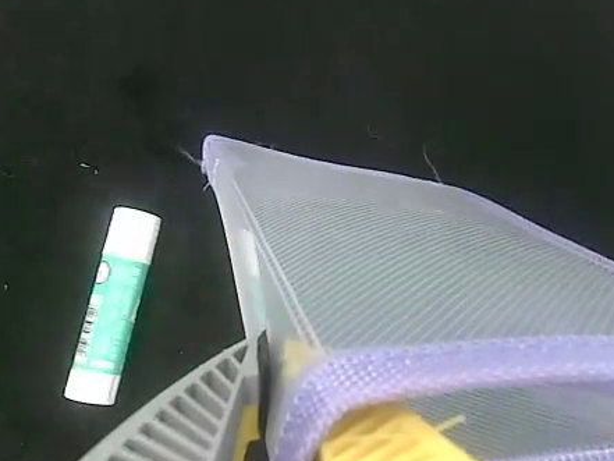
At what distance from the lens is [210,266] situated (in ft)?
0.96

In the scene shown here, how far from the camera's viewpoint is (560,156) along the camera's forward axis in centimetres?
32.6

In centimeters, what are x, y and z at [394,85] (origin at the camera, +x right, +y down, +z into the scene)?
(4.4, -7.2, 31.6)

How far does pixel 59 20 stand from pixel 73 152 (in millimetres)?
60

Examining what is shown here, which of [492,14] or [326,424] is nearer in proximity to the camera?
[326,424]

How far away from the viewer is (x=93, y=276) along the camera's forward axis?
283mm

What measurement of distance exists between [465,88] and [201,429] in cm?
26.2

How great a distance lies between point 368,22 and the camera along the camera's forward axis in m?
0.32

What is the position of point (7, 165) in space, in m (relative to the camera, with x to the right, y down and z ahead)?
(-0.129, -0.028, 0.283)

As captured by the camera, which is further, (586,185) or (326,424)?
(586,185)

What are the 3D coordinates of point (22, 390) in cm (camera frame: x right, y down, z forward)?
(-12.0, 6.8, 27.5)

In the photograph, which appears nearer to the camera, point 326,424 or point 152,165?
point 326,424

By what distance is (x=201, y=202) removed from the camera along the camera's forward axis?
29.5cm

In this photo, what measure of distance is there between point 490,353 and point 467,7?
26.1cm

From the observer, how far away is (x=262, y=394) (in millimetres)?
128

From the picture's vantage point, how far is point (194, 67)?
30.1 centimetres

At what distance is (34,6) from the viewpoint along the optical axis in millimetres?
292

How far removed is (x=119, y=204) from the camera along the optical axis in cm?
28.9

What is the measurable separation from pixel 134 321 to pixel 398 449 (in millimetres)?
210

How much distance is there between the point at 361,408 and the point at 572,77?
285mm

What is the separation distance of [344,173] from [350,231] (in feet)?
0.25
